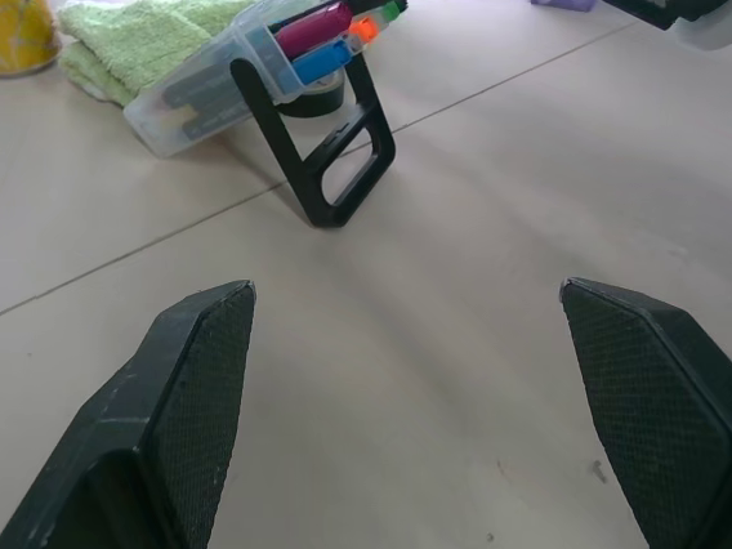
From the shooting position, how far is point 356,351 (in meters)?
0.21

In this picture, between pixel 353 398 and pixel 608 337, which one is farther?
pixel 353 398

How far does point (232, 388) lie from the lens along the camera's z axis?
85 mm

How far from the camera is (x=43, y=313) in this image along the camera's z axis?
206 millimetres

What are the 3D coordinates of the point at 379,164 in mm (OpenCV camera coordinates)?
(8, -62, 284)

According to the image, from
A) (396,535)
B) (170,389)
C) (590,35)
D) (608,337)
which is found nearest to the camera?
(170,389)

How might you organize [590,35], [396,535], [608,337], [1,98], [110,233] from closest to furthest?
1. [608,337]
2. [396,535]
3. [110,233]
4. [1,98]
5. [590,35]

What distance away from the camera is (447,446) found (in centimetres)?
18.4

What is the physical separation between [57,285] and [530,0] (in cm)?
46.9

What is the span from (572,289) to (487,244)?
0.16 meters

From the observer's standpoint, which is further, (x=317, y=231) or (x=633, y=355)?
(x=317, y=231)

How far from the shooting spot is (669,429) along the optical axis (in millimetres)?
67

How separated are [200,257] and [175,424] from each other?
0.588ft

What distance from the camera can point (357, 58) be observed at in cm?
26.4

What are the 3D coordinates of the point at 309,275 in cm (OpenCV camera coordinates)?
(-2.5, 0.0, 23.2)

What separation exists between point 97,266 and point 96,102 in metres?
0.13

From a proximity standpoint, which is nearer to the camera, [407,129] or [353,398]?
[353,398]

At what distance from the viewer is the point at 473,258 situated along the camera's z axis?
248mm

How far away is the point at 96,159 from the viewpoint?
0.27 metres

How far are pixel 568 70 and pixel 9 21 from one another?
1.238 ft

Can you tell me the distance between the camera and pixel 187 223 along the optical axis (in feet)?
0.80

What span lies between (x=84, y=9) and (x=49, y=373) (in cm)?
24.2

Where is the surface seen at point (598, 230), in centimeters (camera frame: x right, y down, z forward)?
(12.4, -2.4, 26.9)
